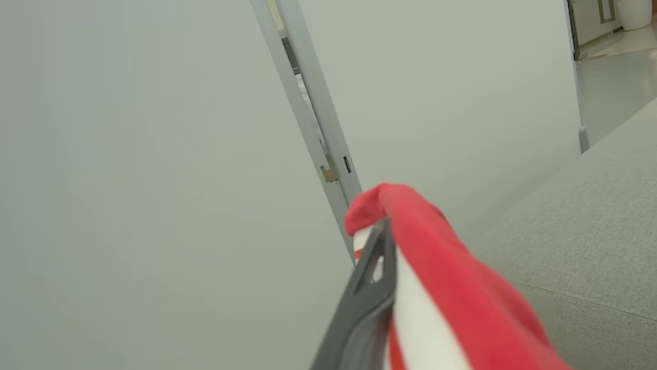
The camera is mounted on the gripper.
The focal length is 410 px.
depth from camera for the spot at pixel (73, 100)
0.608 m

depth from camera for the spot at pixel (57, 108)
0.599 m

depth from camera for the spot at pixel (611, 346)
0.402 m

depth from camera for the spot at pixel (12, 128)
0.574 m

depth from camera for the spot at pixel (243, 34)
0.725 m

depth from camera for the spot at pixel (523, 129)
1.128 m

